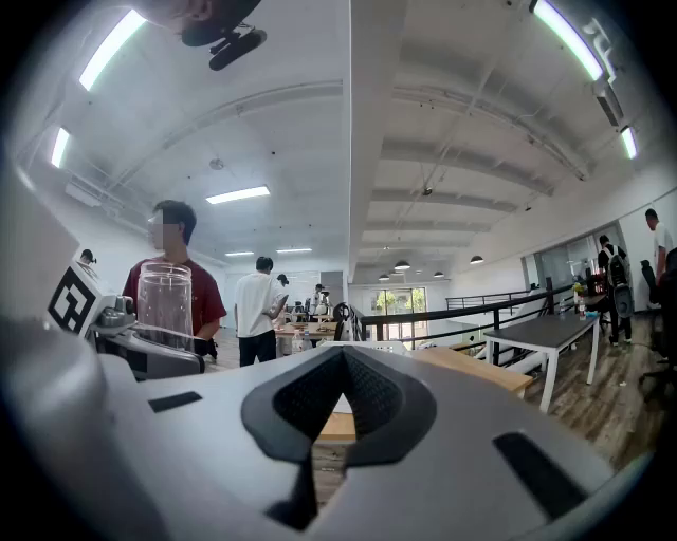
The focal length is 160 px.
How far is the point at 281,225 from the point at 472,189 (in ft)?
18.169

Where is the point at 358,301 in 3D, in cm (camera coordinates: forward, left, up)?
(644.9, -63.2, -142.6)

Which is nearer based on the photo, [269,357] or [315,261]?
[269,357]

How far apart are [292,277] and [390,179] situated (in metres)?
4.610

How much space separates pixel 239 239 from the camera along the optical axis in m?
5.488

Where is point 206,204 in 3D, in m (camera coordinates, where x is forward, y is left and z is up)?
(3.326, 3.574, 1.647)

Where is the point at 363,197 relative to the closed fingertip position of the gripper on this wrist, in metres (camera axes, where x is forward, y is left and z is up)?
(1.366, -0.207, 0.729)

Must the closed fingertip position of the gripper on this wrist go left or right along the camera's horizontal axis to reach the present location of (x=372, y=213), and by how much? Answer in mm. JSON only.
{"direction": "right", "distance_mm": 875}

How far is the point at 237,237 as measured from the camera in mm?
5330

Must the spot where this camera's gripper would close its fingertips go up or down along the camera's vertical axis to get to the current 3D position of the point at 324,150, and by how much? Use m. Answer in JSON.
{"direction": "up", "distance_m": 2.052}

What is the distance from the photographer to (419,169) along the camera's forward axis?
9.188 feet

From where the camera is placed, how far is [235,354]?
116.83 inches

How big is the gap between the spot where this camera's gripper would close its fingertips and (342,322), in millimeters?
1328

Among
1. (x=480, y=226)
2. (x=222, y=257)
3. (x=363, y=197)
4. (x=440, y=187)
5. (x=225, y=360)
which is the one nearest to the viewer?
(x=363, y=197)

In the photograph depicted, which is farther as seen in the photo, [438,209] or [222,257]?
[222,257]

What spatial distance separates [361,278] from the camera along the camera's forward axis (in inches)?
261.38

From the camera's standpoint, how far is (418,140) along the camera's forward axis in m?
2.086

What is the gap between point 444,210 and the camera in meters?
4.125

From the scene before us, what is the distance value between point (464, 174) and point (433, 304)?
5394 millimetres

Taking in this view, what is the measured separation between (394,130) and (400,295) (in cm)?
582.2

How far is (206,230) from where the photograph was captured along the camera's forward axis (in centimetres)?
457.6

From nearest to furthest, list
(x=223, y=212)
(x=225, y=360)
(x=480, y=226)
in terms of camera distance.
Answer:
(x=225, y=360), (x=223, y=212), (x=480, y=226)

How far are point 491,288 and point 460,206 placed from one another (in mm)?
3341

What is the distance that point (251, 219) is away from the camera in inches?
171.21

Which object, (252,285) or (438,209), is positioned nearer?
(252,285)

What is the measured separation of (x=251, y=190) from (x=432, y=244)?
6.097 meters

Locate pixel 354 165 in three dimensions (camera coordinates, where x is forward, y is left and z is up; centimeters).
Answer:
(107.5, -9.1, 75.5)
